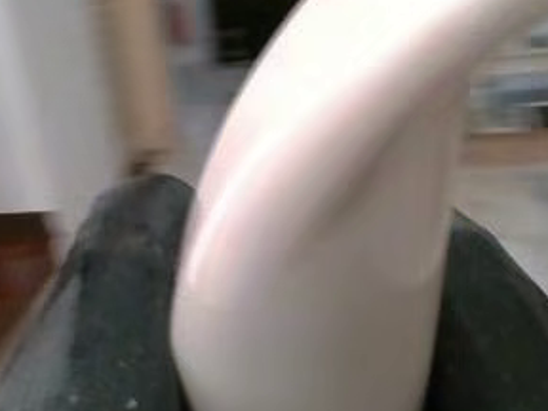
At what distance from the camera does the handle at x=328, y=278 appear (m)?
0.056m
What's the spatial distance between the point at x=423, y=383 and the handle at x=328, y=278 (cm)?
1.5cm
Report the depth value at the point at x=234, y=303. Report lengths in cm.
5.5cm
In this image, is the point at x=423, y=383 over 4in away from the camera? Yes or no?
no
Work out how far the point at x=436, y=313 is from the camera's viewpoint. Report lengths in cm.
6.4cm
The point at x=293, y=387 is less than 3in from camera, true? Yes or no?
yes
